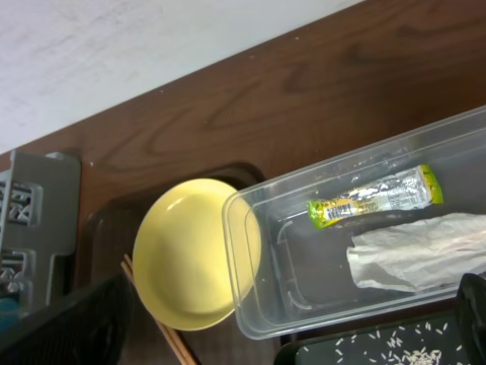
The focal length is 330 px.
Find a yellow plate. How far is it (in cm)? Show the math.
Location: (181, 274)
Endpoints: (182, 330), (184, 183)
Size in the image = √((184 − 182)² + (330 − 183)²) = 147 px
Real size ≈ 18.5 cm
Depth = focal length × real size ÷ size in the image = 330 × 18.5 ÷ 147 = 41.5 cm
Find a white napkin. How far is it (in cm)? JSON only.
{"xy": [415, 257], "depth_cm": 32.0}
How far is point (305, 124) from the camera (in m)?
0.43
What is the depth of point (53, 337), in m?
0.07
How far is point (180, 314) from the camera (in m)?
0.41
